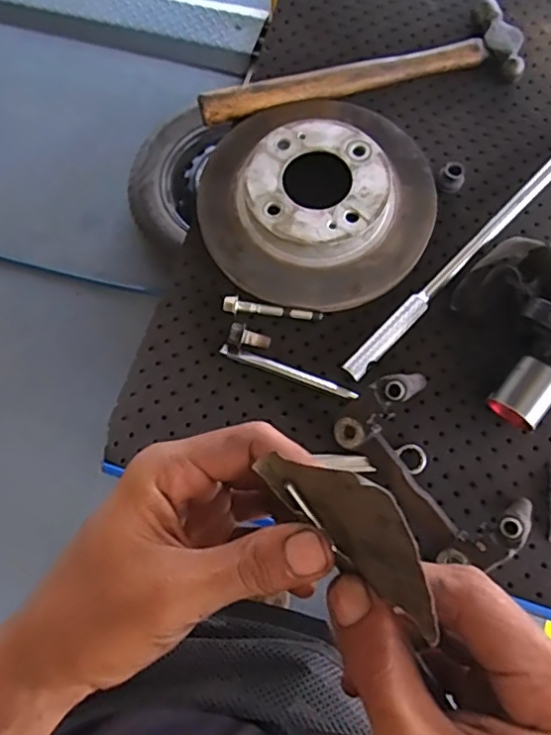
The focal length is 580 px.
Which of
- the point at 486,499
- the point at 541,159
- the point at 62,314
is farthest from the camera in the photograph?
the point at 62,314

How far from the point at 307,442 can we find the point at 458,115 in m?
0.379

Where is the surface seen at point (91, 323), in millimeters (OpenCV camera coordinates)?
(-535, -128, 1694)

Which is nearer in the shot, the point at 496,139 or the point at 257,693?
the point at 257,693

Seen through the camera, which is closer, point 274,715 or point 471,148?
point 274,715

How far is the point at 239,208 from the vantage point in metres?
0.559

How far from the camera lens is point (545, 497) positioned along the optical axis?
47.9cm

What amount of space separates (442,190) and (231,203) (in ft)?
0.679

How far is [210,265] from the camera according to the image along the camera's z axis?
56.2 cm

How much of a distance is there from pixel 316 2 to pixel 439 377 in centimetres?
44.5

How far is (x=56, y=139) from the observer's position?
185.0cm

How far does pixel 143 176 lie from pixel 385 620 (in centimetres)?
156.2

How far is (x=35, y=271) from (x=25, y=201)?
39.7cm

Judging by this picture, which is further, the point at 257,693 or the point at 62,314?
the point at 62,314

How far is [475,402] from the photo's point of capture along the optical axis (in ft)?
1.679

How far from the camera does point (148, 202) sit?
1561 mm

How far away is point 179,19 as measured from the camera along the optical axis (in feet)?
6.552

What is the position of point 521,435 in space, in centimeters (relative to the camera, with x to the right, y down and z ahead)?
(21.0, 5.8, 49.7)

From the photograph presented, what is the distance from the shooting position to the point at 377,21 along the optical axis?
2.128 ft

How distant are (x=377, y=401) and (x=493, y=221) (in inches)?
8.76

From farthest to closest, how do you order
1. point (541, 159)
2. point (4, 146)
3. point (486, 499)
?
point (4, 146), point (541, 159), point (486, 499)

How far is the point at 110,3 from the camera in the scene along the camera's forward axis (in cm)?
204.5

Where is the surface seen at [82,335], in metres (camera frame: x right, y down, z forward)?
(-0.568, -0.095, 1.717)
